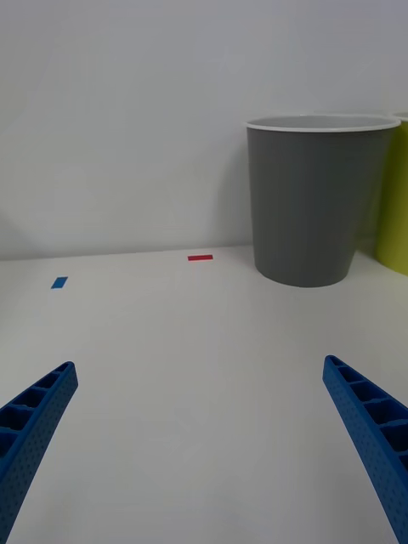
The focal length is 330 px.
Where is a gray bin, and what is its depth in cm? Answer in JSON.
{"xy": [313, 204], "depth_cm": 43.3}
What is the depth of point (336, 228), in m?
0.455
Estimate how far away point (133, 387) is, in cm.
34.6
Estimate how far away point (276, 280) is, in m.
0.530
